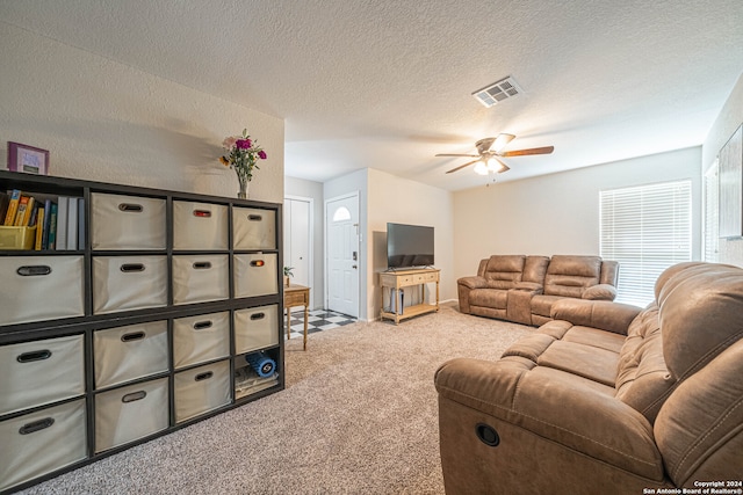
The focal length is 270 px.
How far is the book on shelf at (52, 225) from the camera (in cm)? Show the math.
Edge pixels: (53, 202), (50, 250)
Actual size ≈ 25.2 cm
Size in pixels = √((53 - 50)² + (250 - 202)²) = 48 px
Depth = focal length · actual size / size in pixels = 270 · 25.2 / 48 = 141.8 cm
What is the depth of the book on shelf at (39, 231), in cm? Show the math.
Edge pixels: (41, 206), (38, 250)
Actual size ≈ 22.5 cm
Size in pixels = √((41 - 38)² + (250 - 206)²) = 44 px
Depth = focal length · actual size / size in pixels = 270 · 22.5 / 44 = 138.1 cm
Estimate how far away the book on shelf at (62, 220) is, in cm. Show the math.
Edge pixels: (63, 196), (61, 250)
Actual size ≈ 28.3 cm
Size in pixels = √((63 - 61)² + (250 - 196)²) = 54 px
Depth = focal length · actual size / size in pixels = 270 · 28.3 / 54 = 141.5 cm
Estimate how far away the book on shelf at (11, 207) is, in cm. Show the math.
Edge pixels: (17, 189), (8, 225)
Actual size ≈ 18.3 cm
Size in pixels = √((17 - 8)² + (225 - 189)²) = 37 px
Depth = focal length · actual size / size in pixels = 270 · 18.3 / 37 = 133.5 cm
